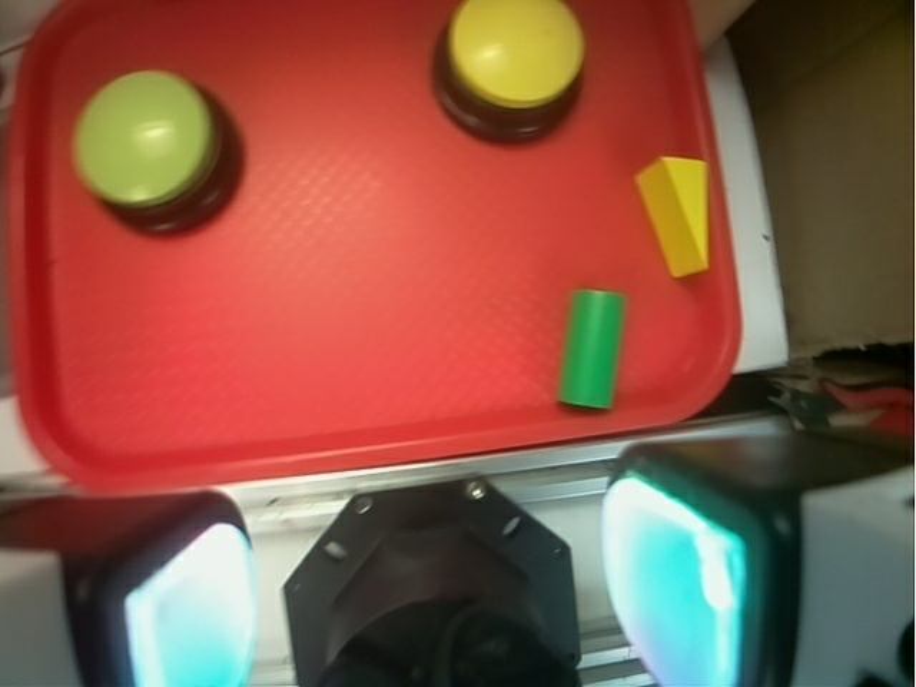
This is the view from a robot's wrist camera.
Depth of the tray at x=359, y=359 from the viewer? 10.9 in
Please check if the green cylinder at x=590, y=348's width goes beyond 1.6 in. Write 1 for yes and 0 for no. 0
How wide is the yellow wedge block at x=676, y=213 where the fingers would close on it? 1.3 in
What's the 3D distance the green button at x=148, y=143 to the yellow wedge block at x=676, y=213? 11.6 in
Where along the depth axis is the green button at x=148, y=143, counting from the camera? 9.4 in
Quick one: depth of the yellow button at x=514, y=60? 9.9 in
